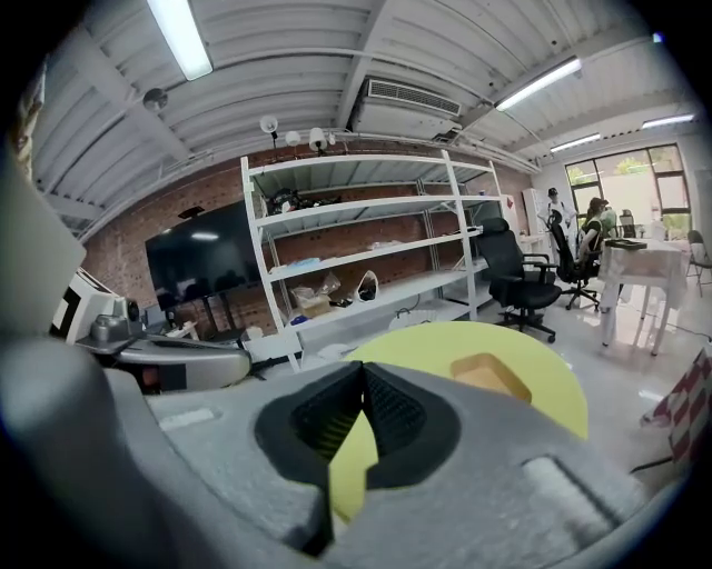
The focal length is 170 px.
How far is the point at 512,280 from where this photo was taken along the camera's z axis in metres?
1.04

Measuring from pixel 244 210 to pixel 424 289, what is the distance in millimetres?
1769

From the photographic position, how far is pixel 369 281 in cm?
161.1

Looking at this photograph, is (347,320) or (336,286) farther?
(347,320)

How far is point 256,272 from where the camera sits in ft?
4.32

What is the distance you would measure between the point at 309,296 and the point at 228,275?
0.77m

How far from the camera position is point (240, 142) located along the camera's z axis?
136.1cm

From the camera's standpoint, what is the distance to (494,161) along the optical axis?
2713 millimetres

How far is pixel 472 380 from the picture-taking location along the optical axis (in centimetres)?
28.9

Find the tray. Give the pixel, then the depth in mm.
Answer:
[488, 377], 280 mm

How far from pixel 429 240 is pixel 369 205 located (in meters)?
0.67

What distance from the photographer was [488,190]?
2513mm

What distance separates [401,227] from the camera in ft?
7.13

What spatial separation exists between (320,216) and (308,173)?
42.0 centimetres

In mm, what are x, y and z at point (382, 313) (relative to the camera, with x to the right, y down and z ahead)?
(288, 450, 2196)

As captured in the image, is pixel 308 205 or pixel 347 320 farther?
pixel 347 320

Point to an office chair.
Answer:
[522,283]

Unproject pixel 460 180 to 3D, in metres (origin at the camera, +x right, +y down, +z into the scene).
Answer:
(1.593, -1.600, 2.229)

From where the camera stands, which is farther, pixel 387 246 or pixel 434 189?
pixel 434 189
